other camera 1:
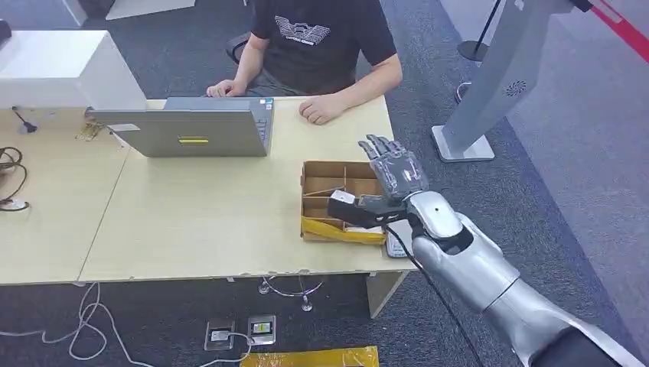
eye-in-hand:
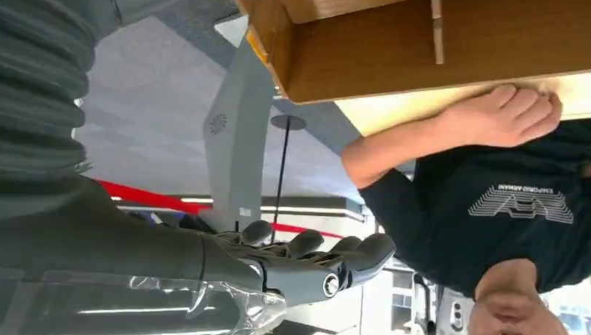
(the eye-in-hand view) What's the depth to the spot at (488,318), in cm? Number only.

61.9

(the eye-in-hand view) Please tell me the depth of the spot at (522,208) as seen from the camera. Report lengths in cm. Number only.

69.7

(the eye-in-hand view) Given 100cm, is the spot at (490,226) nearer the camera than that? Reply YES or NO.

YES

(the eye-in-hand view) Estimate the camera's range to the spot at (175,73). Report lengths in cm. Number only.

201.5

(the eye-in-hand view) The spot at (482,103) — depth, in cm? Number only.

42.3

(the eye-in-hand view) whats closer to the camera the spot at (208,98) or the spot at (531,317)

spot at (531,317)

